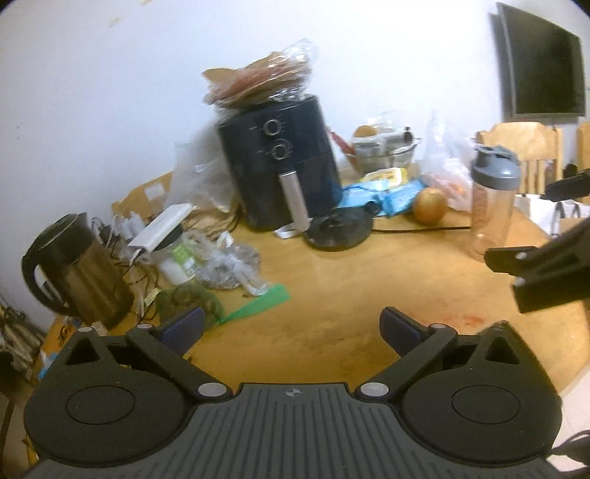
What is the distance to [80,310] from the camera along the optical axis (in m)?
0.482

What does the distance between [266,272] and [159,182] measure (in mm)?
625

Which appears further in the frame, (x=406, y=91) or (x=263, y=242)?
(x=406, y=91)

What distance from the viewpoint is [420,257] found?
46.8 cm

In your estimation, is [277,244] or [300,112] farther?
[277,244]

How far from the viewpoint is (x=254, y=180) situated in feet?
1.933

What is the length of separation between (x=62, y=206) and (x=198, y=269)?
0.885m

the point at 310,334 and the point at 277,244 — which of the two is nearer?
the point at 310,334

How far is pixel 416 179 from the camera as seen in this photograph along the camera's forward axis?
0.611 m

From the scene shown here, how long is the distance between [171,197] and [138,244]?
0.895 ft

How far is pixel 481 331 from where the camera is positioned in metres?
0.309

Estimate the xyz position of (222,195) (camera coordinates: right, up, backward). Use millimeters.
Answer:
(-186, 135, -708)

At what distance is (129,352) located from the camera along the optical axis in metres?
0.078

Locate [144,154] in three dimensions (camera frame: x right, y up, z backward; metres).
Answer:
(-0.537, 0.333, -0.855)

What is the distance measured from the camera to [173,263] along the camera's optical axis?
567 mm

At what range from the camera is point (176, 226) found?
563mm

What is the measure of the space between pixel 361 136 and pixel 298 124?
0.234m

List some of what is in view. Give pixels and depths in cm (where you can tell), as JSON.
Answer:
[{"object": "air fryer", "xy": [280, 162], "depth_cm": 56.0}, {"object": "kettle", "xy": [74, 268], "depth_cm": 45.0}, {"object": "green bag", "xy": [257, 303], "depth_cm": 48.3}, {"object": "black cord", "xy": [416, 230]}, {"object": "shaker bottle", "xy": [492, 199], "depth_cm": 33.3}, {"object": "onion", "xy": [429, 206], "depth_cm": 49.7}]
